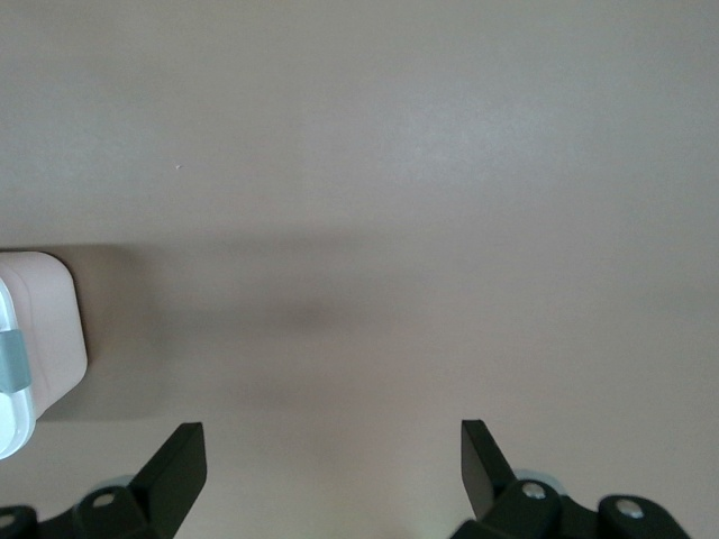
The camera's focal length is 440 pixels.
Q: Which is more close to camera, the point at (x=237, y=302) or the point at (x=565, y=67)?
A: point at (x=565, y=67)
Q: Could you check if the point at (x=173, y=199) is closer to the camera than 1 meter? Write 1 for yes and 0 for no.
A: 1
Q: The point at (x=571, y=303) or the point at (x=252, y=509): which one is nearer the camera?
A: point at (x=571, y=303)
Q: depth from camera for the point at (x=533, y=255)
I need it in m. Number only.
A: 0.544
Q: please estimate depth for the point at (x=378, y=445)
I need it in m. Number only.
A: 0.613
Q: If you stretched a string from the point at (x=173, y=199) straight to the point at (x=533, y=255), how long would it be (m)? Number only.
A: 0.461
